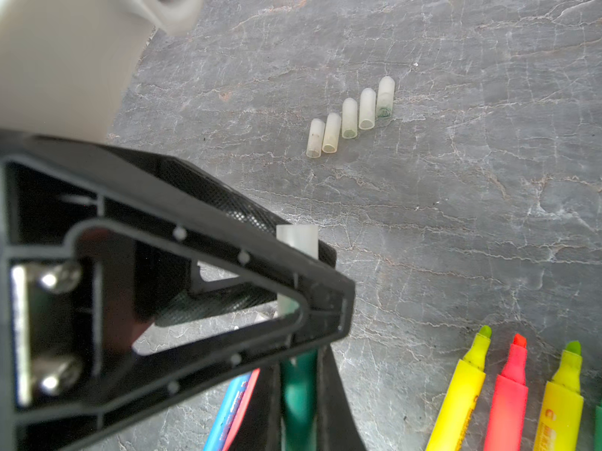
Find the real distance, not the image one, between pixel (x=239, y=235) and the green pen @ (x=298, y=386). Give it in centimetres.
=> Approximately 5.1cm
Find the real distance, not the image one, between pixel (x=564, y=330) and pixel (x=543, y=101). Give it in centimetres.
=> Approximately 16.3cm
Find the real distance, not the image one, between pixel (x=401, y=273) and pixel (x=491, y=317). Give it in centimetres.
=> Approximately 6.1cm
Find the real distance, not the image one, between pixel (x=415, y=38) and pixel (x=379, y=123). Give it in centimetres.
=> Approximately 10.0cm
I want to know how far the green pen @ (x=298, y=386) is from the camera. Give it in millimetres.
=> Approximately 82mm
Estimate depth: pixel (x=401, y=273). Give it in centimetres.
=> Approximately 20.6cm
